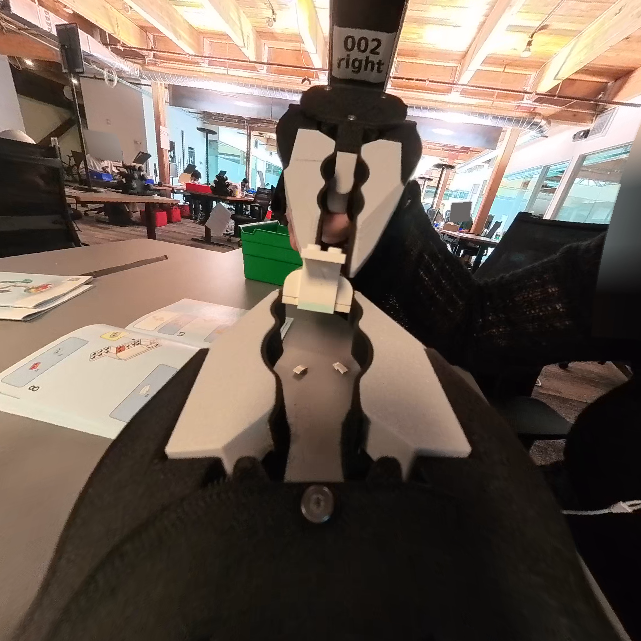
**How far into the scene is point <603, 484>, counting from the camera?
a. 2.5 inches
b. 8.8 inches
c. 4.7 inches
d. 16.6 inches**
b

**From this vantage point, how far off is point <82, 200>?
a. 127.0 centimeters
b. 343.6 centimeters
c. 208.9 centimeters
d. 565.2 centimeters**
c

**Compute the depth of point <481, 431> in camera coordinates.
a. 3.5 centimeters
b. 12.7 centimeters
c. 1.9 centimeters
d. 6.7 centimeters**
d

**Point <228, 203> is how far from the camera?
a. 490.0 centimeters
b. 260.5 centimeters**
a

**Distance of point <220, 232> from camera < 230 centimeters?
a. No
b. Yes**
a

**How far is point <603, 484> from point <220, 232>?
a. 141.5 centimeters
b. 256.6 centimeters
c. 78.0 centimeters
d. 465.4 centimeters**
d

